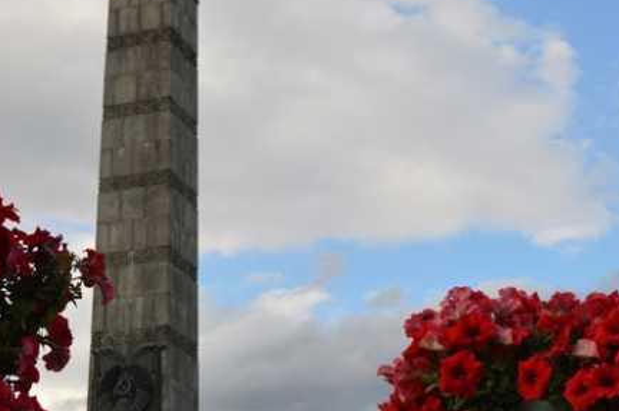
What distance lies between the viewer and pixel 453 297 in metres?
4.29

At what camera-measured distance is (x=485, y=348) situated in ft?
13.1

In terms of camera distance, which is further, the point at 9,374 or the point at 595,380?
the point at 9,374

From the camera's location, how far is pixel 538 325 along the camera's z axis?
4.06 metres

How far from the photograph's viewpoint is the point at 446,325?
4161 millimetres

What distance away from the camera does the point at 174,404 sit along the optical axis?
18.5 m

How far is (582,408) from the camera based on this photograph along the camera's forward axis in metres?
3.70

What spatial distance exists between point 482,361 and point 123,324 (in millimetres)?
15263

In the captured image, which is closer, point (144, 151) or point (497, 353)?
point (497, 353)

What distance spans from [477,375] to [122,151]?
53.8 ft

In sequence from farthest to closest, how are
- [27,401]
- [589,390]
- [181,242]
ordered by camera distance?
[181,242], [27,401], [589,390]

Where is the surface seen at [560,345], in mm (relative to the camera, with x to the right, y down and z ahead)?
(719, 401, 3914)

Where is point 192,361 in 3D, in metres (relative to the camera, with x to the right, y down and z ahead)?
(-1.73, 2.29, 19.39)

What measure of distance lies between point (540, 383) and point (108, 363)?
50.8 ft

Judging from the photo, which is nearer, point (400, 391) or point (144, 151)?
point (400, 391)

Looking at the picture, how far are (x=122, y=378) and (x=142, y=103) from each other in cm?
429

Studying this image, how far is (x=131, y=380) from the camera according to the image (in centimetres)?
1856

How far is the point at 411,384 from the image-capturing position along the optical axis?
167 inches

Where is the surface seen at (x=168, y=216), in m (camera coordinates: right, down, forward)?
(-2.09, 0.17, 19.35)

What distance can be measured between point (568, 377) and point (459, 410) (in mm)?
326

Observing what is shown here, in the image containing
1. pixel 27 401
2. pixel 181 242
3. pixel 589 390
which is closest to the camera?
pixel 589 390

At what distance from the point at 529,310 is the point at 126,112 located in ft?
54.0

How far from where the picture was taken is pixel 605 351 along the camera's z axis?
382cm
